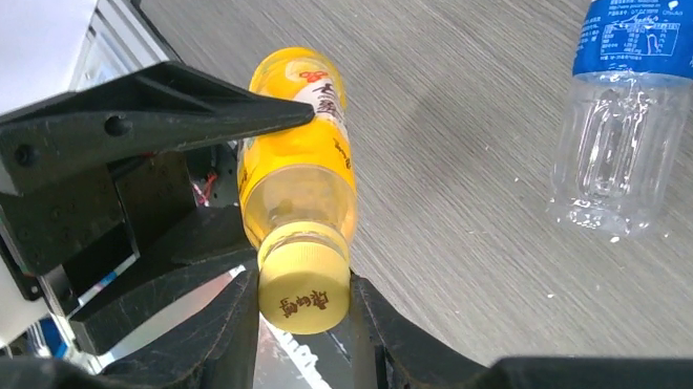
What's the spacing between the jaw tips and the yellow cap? 14 millimeters
